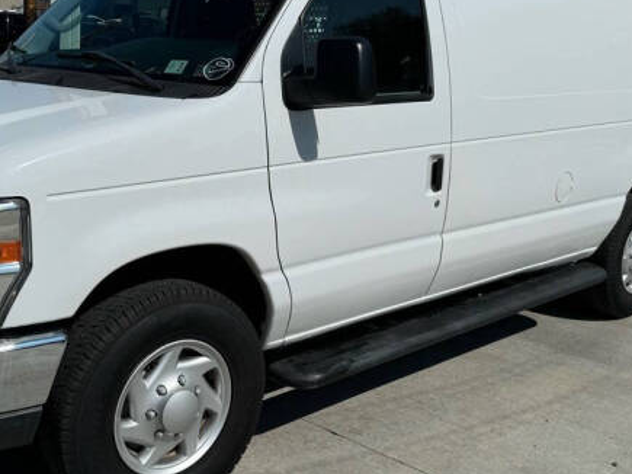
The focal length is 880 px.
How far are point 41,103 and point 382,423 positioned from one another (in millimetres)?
2165

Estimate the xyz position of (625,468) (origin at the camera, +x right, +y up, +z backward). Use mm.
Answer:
(1317, -981, -3925)

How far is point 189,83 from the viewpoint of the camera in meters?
3.20

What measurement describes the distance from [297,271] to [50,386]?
1.07 m

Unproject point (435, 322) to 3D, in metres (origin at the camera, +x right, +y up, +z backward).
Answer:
(0.56, -0.39, -4.21)

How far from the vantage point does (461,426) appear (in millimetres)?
4199

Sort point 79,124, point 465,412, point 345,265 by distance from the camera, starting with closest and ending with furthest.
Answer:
1. point 79,124
2. point 345,265
3. point 465,412

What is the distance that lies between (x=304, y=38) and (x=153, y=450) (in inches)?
63.9

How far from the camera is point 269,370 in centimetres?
356

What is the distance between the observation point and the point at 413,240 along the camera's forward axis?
391 centimetres

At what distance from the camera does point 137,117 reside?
290 centimetres

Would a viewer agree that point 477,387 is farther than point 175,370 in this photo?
Yes

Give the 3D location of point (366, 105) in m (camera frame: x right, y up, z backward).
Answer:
(0.21, 0.54, -3.56)

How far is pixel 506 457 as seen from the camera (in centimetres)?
395

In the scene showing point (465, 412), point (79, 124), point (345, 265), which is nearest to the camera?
point (79, 124)

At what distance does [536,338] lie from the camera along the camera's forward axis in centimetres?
552

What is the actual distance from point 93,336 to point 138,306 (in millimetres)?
182

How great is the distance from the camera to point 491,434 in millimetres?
4153

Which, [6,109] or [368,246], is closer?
[6,109]

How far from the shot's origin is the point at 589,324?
19.1ft

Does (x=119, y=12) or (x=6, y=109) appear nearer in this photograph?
(x=6, y=109)

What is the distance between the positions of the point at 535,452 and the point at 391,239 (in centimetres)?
115

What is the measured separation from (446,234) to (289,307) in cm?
98
